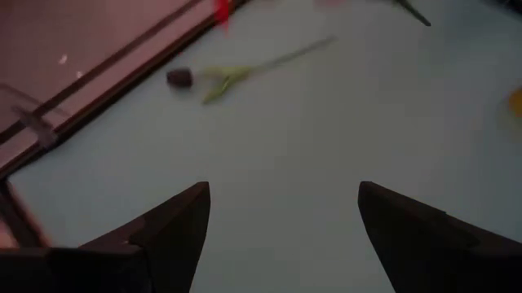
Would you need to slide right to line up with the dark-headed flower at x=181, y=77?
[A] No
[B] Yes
A

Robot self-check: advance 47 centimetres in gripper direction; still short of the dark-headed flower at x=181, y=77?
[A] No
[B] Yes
A

